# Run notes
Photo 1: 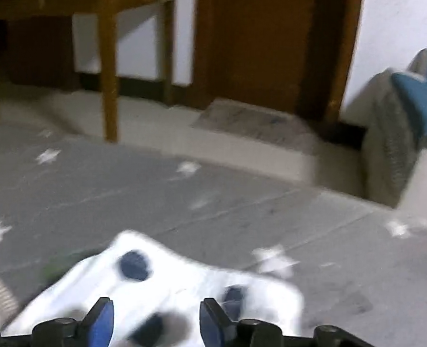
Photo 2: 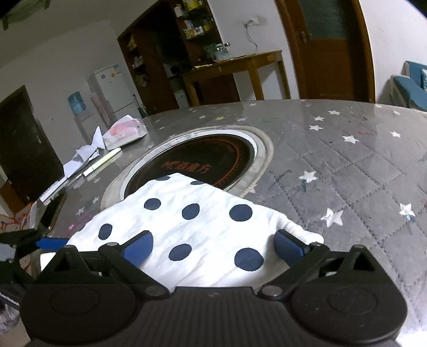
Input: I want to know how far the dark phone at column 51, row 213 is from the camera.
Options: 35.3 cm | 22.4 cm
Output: 35.3 cm
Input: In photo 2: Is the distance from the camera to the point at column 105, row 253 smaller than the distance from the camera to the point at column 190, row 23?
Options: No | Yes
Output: Yes
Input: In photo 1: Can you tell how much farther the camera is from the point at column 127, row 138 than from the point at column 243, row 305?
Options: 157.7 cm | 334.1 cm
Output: 157.7 cm
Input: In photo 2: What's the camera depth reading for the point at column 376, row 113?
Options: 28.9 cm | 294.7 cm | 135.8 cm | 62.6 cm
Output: 28.9 cm
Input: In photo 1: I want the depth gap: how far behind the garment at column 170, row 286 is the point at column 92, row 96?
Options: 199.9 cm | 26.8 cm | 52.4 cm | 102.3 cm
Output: 199.9 cm
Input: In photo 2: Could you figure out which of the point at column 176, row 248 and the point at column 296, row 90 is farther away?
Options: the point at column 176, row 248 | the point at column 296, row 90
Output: the point at column 296, row 90
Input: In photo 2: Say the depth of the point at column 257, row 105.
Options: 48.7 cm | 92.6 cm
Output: 48.7 cm
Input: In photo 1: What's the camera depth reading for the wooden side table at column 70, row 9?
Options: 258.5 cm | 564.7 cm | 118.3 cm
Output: 118.3 cm
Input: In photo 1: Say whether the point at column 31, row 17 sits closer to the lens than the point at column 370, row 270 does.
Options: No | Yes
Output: No
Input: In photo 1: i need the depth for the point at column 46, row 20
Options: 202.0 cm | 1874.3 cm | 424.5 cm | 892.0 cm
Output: 202.0 cm
